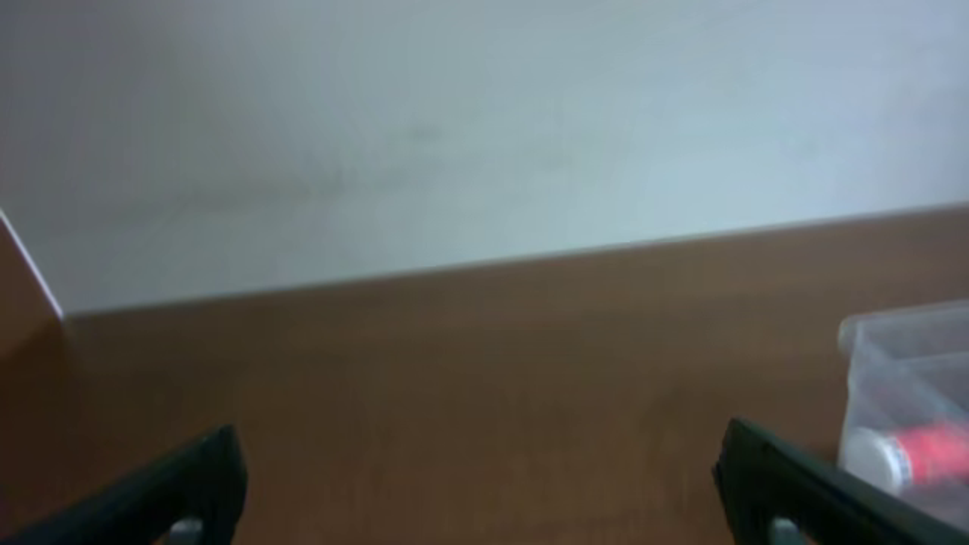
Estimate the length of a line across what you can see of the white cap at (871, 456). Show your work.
Physical size ≈ 3.8 cm
Opposite edges: (845, 443), (909, 475)
Apparent size = √((909 - 845)² + (475 - 443)²) = 72 px
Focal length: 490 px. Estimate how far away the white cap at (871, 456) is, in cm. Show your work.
Distance = focal length × physical size / apparent size = 490 × 3.8 / 72 = 25.9 cm
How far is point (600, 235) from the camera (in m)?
0.64
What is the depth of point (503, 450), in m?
0.35
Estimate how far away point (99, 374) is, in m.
0.51
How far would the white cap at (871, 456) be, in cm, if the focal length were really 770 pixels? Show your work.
Distance = focal length × physical size / apparent size = 770 × 3.8 / 72 = 40.6 cm
